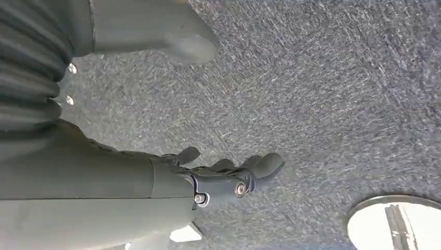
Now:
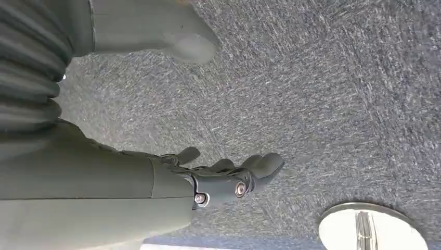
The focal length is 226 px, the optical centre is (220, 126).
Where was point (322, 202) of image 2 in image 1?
[347, 200]
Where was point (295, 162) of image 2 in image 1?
[313, 160]
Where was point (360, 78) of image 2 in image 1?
[370, 61]
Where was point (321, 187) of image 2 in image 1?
[344, 183]
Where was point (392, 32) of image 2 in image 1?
[398, 8]
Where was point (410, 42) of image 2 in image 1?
[419, 16]
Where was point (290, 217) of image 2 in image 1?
[314, 220]
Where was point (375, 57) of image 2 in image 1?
[383, 37]
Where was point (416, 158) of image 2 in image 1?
out of view
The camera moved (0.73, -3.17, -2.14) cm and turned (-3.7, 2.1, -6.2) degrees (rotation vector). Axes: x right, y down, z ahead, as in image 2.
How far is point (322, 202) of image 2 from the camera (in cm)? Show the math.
Same point in image 1: (347, 200)
Lens distortion: small
With the camera's turn undone = (347, 200) rotated by (3.7, -2.1, 6.2) degrees = (326, 195)
Shift in y = 195 - 202 = -7 px, too small to triangulate
Depth by eye ≈ 82.5 cm
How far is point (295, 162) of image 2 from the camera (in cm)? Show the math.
Same point in image 1: (313, 160)
Lens distortion: small
With the camera's turn undone = (313, 160) rotated by (3.7, -2.1, 6.2) degrees = (299, 154)
Shift in y = 154 - 162 = -8 px, too small to triangulate
Depth by eye ≈ 78.7 cm
